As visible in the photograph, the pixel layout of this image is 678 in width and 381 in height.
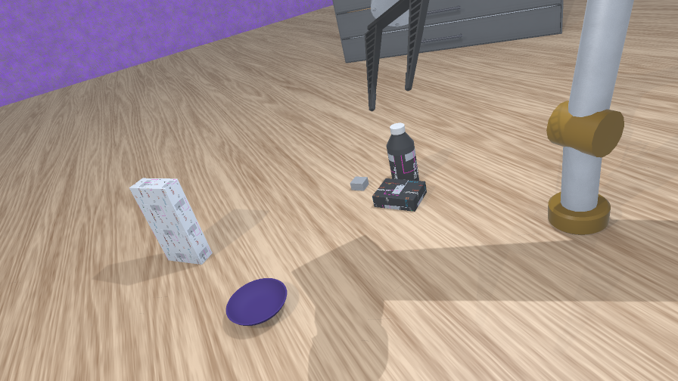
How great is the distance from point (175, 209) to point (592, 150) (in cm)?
67.9

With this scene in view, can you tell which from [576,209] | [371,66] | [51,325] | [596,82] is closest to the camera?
[371,66]

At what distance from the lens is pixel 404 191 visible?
0.854 meters

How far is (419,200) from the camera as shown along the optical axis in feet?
2.794

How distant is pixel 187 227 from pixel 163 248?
4.02 inches

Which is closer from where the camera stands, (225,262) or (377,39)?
(377,39)

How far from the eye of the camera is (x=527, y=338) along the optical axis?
54.6 centimetres

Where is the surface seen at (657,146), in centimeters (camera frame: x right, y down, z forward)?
(62.9, -8.7, 84.6)

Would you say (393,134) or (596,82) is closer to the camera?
(596,82)

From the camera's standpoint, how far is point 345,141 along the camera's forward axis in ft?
3.917

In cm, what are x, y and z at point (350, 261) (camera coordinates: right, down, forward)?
(2.1, 12.4, 75.2)

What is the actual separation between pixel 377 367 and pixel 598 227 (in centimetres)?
41.1

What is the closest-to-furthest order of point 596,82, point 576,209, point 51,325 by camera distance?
point 596,82 → point 576,209 → point 51,325

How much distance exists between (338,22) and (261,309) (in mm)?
1462

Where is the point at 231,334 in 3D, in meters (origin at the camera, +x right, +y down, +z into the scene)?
(-0.166, 0.223, 0.664)

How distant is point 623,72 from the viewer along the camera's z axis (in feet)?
3.869

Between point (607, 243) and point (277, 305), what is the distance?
52.1 cm

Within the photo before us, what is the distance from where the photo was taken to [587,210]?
0.675 m

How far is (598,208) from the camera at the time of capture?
675 mm

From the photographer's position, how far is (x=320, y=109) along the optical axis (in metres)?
1.467

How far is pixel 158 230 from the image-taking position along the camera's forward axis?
0.831m

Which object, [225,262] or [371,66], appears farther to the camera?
[225,262]

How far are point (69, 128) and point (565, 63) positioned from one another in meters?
2.091
